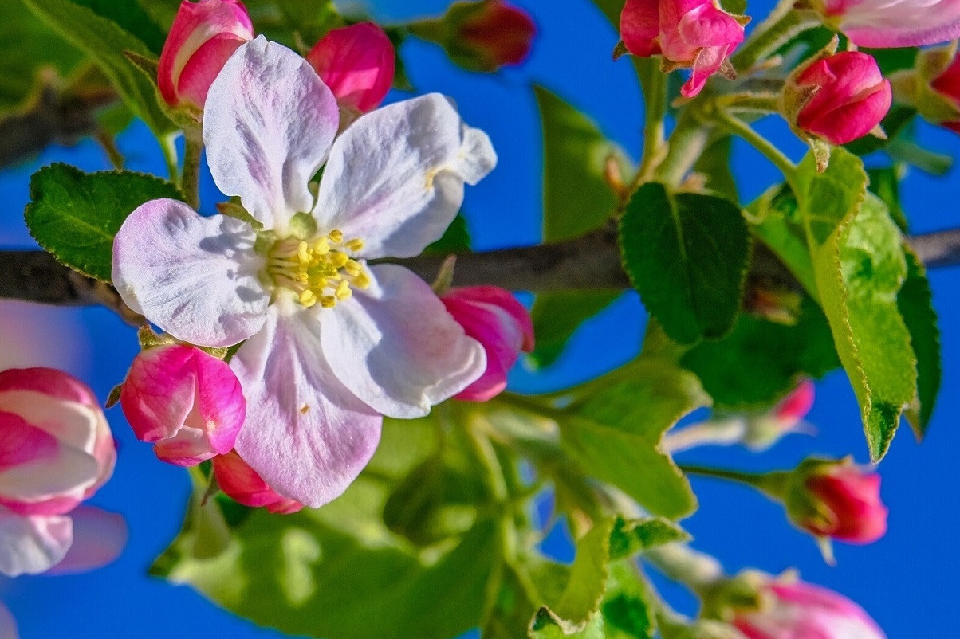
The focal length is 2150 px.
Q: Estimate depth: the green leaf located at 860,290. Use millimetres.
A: 205
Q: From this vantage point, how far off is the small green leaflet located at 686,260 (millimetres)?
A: 211
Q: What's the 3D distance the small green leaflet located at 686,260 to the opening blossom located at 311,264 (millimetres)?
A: 39
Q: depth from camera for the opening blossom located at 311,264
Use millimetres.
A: 197
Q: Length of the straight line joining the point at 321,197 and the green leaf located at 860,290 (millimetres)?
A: 53
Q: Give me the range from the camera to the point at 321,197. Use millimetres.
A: 197
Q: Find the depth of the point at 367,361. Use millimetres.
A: 196
